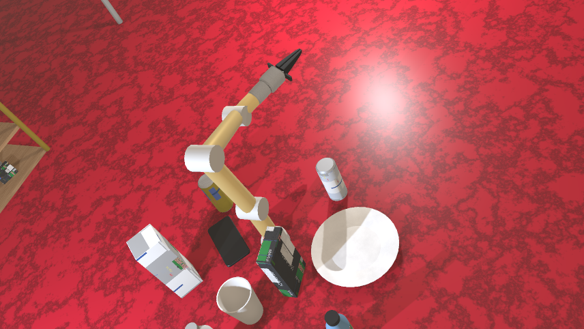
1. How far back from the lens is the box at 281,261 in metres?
1.14 m
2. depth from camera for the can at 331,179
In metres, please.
1.28 m
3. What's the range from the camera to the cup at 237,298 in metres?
1.23 m
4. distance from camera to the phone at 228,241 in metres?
1.39 m
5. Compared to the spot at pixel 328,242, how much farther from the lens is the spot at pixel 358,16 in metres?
0.57 m
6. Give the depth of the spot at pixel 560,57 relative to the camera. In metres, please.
1.41 m
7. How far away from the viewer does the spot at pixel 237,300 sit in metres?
1.23 m
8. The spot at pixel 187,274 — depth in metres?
1.30 m
